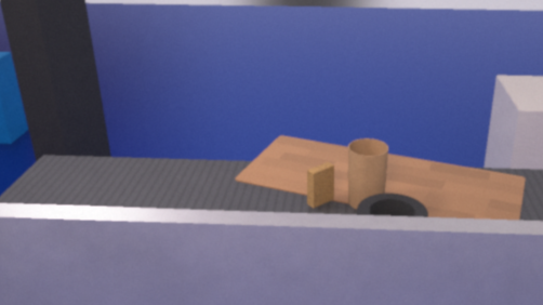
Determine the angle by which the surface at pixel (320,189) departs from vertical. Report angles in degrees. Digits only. 0
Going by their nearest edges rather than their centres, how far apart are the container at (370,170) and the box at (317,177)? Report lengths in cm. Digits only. 2.4
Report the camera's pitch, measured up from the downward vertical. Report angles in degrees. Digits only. 63
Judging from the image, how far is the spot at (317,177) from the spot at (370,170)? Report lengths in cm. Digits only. 9.5
